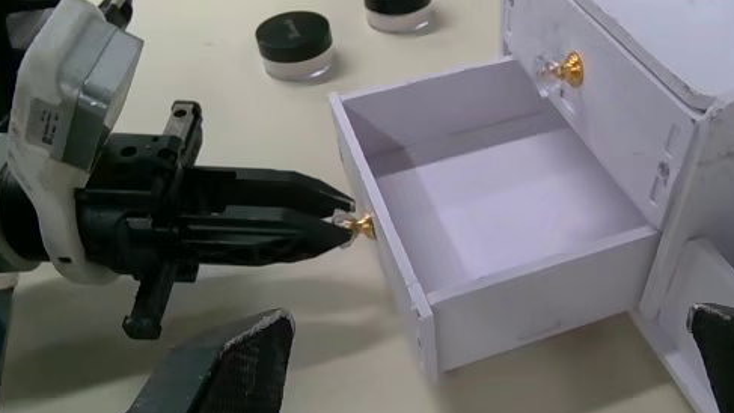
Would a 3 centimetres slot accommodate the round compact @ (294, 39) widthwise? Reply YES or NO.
NO
